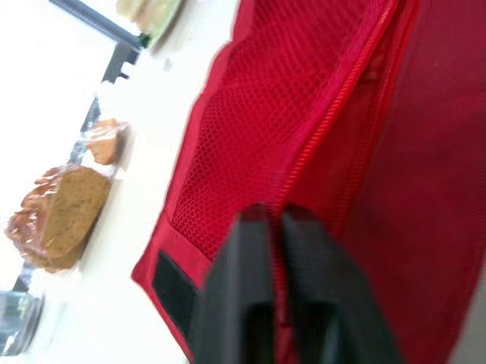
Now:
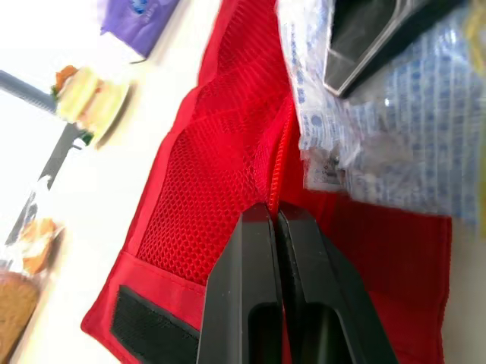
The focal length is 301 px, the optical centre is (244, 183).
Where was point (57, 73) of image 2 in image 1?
out of view
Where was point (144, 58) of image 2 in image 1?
out of view
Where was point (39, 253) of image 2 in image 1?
[108, 145]
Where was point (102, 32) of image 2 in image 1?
out of view
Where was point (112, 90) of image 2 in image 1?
out of view
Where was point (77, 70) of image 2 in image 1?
out of view
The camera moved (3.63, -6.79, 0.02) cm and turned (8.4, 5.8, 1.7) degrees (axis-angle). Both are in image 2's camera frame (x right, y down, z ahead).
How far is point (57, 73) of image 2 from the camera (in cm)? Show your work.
In image 1: out of view, so can't triangulate
Depth by eye ≈ 37.8 cm
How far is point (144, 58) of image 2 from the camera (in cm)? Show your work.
In image 1: out of view, so can't triangulate
Depth by eye ≈ 43.4 cm
